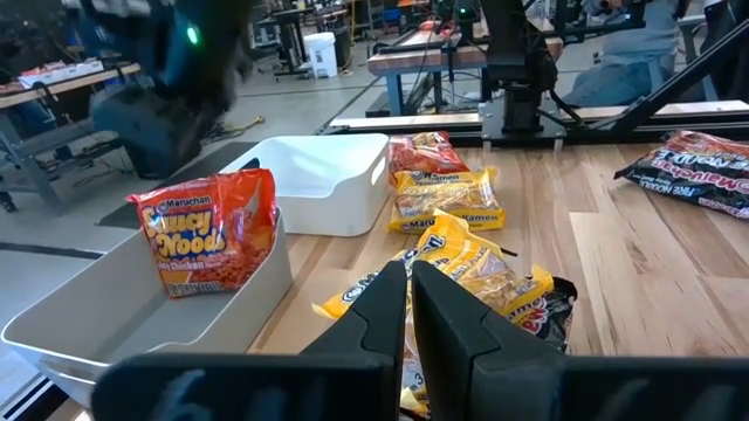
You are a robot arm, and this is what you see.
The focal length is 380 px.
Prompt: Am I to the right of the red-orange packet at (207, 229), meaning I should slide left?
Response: yes

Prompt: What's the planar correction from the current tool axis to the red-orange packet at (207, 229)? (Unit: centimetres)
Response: left by 17.1, down by 8.1

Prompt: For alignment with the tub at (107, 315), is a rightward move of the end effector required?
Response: no

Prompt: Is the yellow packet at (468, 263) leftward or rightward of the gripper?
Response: right

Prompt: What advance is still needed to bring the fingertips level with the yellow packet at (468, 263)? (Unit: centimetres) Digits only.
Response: 14.6

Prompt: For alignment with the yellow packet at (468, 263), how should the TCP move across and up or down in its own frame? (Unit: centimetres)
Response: right by 5.5, down by 7.1

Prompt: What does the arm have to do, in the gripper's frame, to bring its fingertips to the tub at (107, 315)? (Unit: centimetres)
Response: left by 25.2, down by 14.4, forward by 18.7

